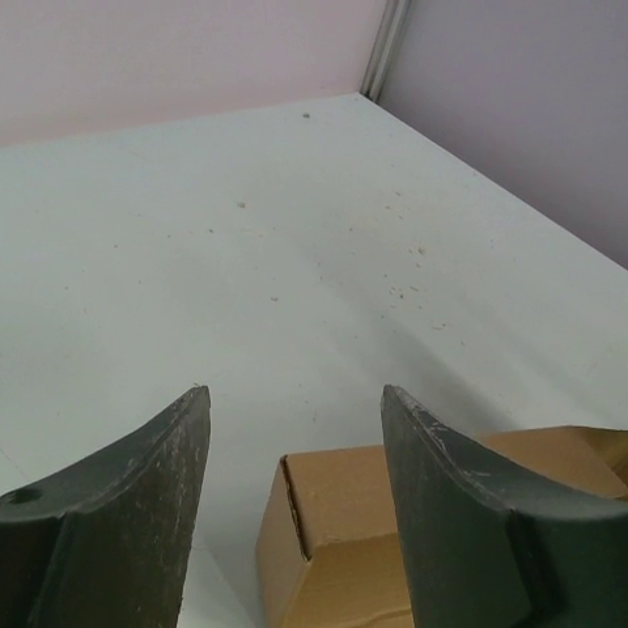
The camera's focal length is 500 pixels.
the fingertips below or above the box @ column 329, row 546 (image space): Above
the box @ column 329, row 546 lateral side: Right
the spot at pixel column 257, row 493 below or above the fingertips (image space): Below
